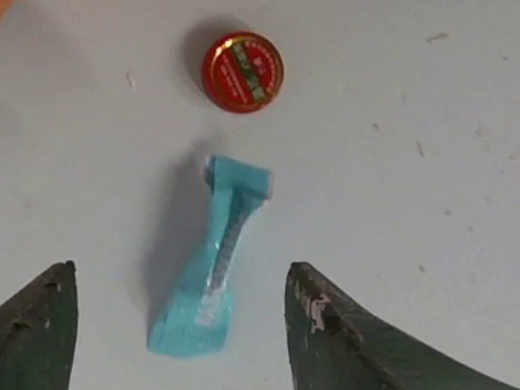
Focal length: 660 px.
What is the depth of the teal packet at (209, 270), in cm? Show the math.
Actual span ≈ 6.9 cm
Edges: (181, 357), (245, 164)
Span in the image = sqrt((245 - 181)^2 + (357 - 164)^2) = 203 px
Distance from the camera = focal length * actual span / span in the image = 660 * 6.9 / 203 = 22.4 cm
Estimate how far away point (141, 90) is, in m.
0.21
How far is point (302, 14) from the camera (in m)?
0.21
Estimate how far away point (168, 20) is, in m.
0.21
